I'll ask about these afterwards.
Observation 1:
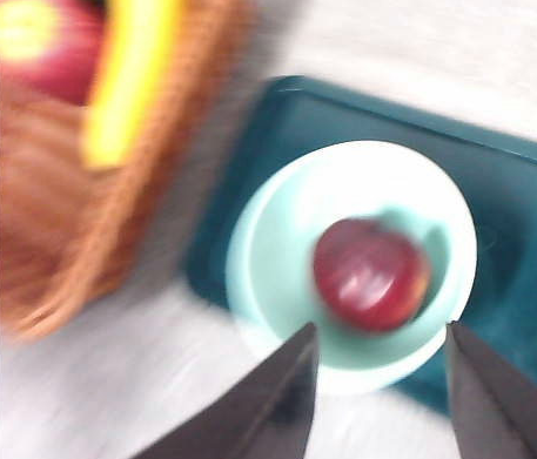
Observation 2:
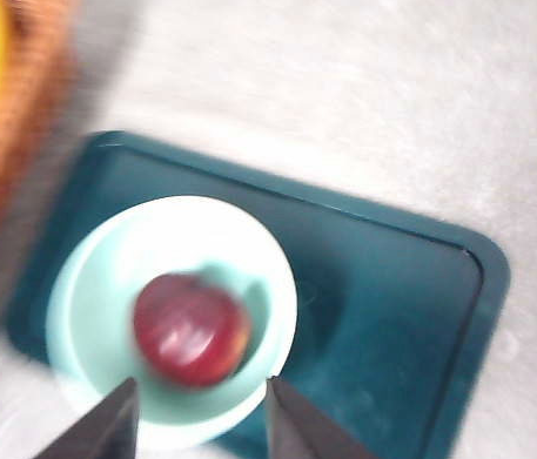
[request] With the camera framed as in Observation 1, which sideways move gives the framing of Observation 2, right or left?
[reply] Right.
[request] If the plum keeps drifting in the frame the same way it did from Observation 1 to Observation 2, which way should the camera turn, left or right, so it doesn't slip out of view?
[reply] Left.
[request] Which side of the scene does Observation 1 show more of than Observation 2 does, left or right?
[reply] Left.
